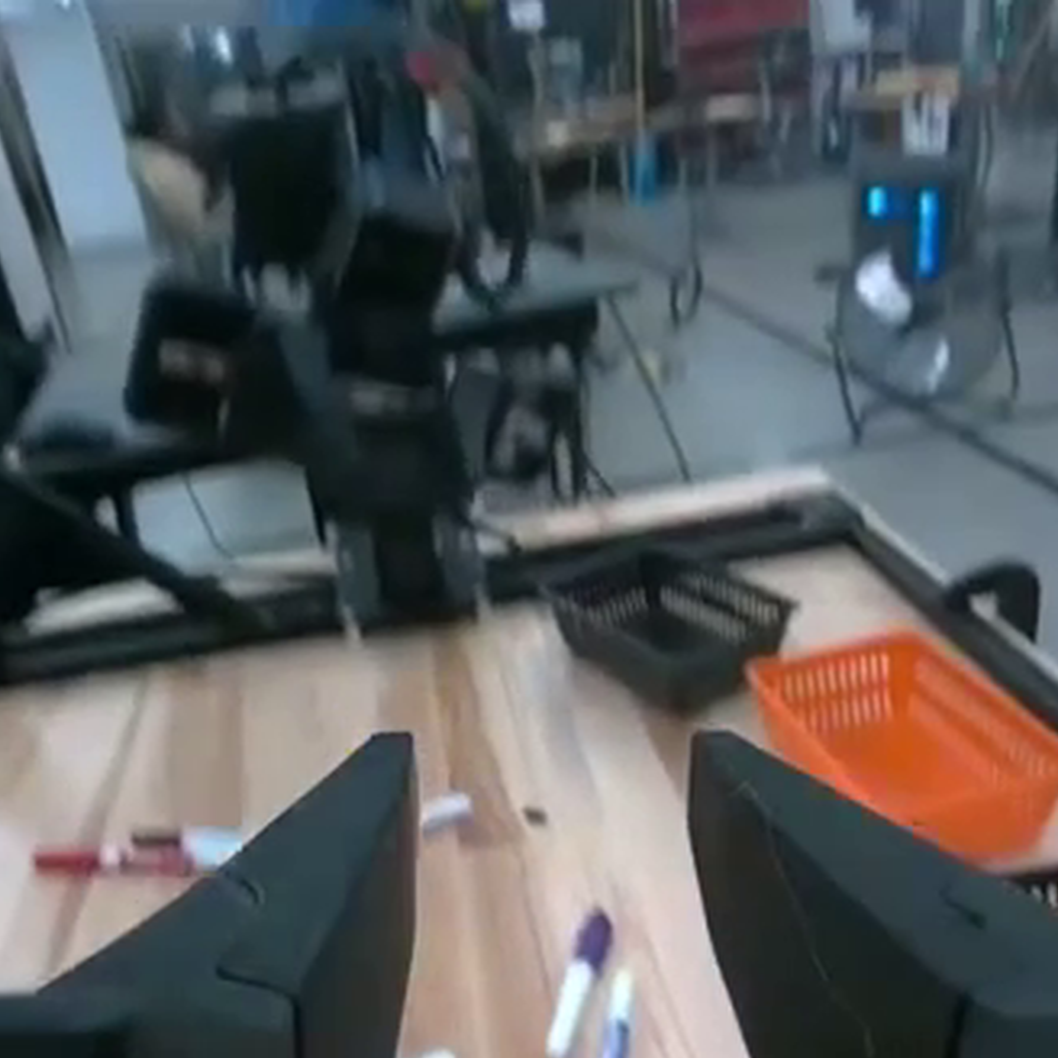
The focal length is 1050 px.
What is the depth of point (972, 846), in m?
0.519
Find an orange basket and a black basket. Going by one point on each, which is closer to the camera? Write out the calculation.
Orange basket: pixel (888, 720), depth ≈ 64.3 cm
Black basket: pixel (666, 617), depth ≈ 79.8 cm
Compare the depths: 64.3 < 79.8
Answer: orange basket
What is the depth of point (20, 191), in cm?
435.9
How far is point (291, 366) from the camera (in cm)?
40.0
